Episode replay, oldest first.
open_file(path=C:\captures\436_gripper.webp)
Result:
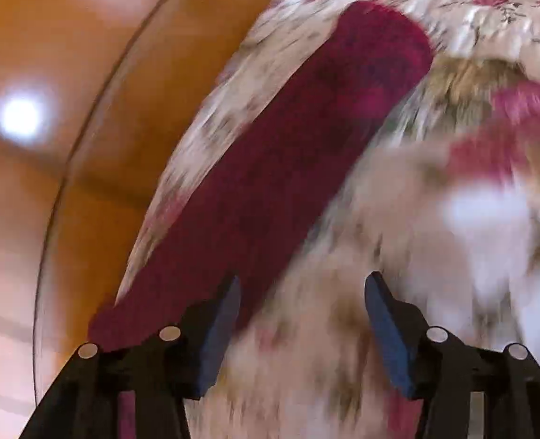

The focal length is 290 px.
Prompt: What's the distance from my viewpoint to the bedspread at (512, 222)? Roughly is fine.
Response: The depth is 0.08m.

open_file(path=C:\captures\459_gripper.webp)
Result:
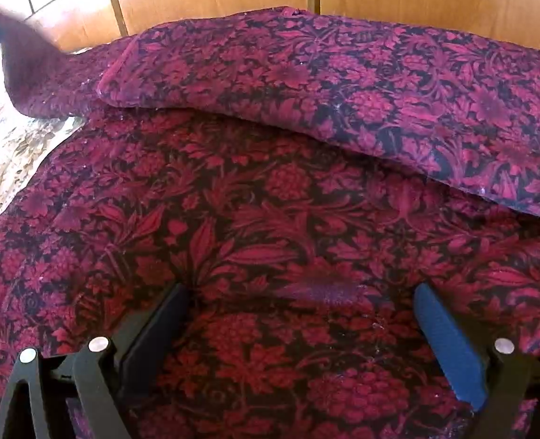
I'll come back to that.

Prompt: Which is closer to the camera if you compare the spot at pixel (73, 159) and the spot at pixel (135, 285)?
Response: Should be the spot at pixel (135, 285).

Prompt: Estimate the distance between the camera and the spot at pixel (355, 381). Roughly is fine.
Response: Around 0.08m.

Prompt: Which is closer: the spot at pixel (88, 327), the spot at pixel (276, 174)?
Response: The spot at pixel (88, 327) is the nearer one.

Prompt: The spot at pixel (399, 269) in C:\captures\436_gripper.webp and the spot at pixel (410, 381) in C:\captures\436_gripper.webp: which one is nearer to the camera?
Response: The spot at pixel (410, 381) in C:\captures\436_gripper.webp sits closer.

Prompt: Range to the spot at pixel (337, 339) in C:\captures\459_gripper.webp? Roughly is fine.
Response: About 0.09m from the camera.

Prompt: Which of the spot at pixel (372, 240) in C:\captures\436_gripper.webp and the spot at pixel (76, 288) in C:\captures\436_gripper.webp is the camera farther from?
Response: The spot at pixel (76, 288) in C:\captures\436_gripper.webp sits farther back.

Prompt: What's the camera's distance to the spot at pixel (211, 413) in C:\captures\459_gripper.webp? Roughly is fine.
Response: 0.07m.

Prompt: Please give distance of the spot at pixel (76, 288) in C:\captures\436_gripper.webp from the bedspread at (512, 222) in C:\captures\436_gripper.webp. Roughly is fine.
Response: My estimate is 0.58m.

